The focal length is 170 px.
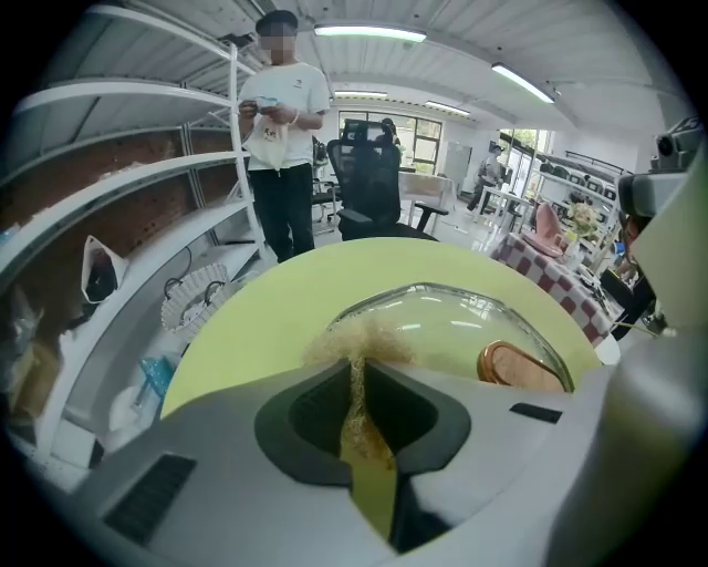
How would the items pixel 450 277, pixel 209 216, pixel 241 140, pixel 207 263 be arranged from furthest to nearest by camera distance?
pixel 241 140
pixel 207 263
pixel 209 216
pixel 450 277

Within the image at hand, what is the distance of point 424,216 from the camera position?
1041 millimetres

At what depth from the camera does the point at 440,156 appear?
4.72 meters

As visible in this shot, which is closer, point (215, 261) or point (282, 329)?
point (282, 329)

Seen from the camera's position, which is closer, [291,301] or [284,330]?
[284,330]

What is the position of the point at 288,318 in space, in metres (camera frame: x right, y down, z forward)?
(-0.077, 0.046, 0.183)

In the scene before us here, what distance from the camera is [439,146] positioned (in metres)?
4.51

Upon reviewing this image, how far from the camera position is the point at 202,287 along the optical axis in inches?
31.28

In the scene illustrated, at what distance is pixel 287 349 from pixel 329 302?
0.245ft

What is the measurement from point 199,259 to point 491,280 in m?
2.02

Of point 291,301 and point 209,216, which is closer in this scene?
point 291,301

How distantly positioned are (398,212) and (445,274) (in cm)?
104.9

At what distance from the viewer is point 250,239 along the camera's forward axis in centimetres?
161.2

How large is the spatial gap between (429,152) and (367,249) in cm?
673.6

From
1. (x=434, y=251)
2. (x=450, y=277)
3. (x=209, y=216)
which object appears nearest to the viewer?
(x=450, y=277)

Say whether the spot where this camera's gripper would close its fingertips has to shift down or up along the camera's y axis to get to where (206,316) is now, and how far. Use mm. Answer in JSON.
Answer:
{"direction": "down", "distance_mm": 111}

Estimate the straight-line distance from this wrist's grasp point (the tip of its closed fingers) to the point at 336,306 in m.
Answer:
0.10

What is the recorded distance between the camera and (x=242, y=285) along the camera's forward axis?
1.16m

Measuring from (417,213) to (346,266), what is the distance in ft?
9.82

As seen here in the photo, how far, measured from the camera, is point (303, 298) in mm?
208

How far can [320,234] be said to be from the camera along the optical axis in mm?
2190

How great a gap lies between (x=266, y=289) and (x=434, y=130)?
6.94 metres

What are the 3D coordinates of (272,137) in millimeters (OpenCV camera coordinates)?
(-481, -824, 752)

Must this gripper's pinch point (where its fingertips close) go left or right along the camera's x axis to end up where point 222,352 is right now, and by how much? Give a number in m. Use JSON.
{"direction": "left", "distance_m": 0.146}

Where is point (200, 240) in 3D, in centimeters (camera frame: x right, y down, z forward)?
(-157.7, -38.3, 133.6)

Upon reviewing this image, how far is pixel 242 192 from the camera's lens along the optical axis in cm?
120.8

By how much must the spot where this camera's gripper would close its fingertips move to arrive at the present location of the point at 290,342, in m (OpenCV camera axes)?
(-0.074, 0.013, 0.050)
